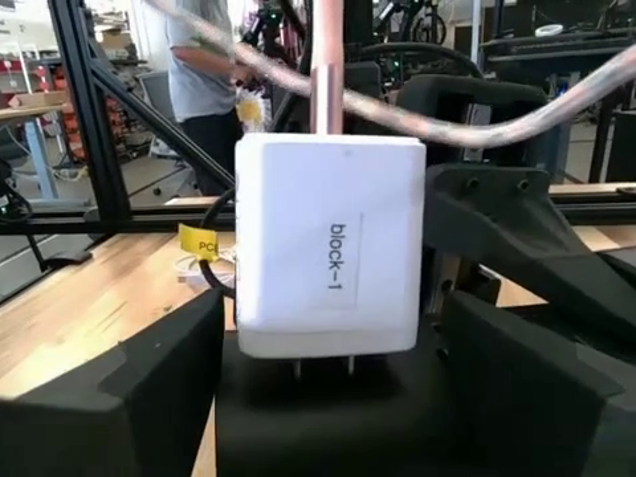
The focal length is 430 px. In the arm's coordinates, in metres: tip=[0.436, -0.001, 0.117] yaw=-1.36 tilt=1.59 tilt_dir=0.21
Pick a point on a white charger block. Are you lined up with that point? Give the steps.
White charger block: pixel (330, 245)
Where the gripper would land if lowered straight down: below the image
Error right in the image ≈ -0.001 m
Error up in the image ≈ -0.016 m (measured in the arm's xy plane; from this camera angle, the point appears above the landing spot)
Image right, in the arm's axes = (cos(yaw), sin(yaw)) = (cos(-1.36), sin(-1.36)) = (0.209, -0.978)
Image up, in the arm's axes = (-sin(yaw), cos(yaw)) = (0.978, 0.209)
Move = error right × image right + error up × image up = -0.001 × (0.209, -0.978) + (-0.016) × (0.978, 0.209) = (-0.016, -0.002) m
Goal = tip + move = (0.436, -0.001) + (-0.016, -0.002) = (0.420, -0.003) m
Length of the move = √((-0.016)² + (-0.002)²) = 0.016 m
Lined up (within 0.02 m)? 0.016 < 0.02, so yes
